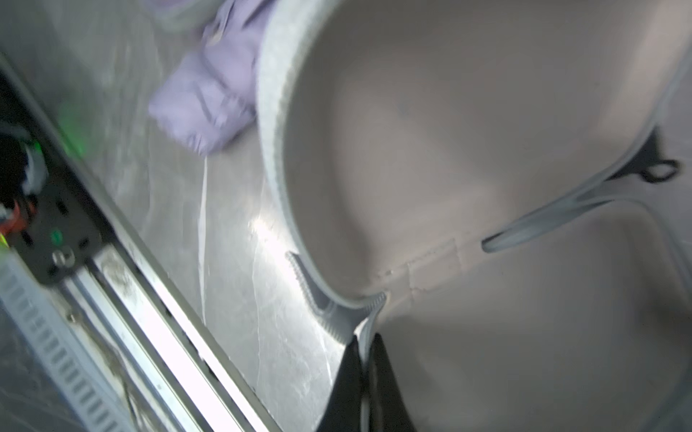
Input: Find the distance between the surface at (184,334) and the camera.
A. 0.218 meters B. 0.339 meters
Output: A
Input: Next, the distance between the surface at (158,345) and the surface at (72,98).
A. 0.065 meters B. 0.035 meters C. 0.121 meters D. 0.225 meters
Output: D
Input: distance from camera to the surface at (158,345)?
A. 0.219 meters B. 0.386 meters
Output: A
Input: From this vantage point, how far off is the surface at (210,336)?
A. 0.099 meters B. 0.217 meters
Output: B
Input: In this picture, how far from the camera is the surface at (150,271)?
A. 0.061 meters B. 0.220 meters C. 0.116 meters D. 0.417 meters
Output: B
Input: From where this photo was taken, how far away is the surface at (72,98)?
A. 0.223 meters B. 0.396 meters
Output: A
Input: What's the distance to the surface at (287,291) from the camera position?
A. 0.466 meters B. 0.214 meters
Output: B
